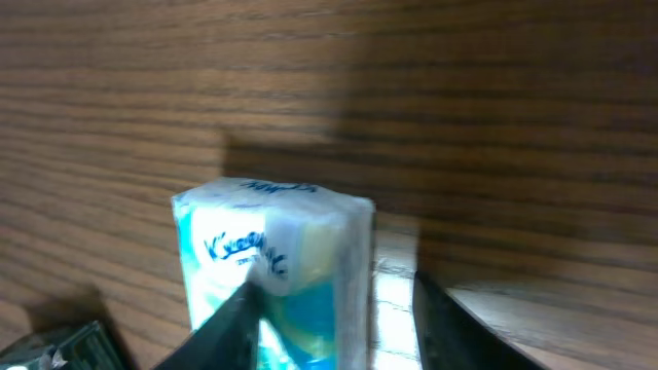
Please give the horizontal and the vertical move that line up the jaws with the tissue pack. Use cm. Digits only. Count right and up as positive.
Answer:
(-1.1, 2.5)
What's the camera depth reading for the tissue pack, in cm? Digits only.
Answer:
8.3
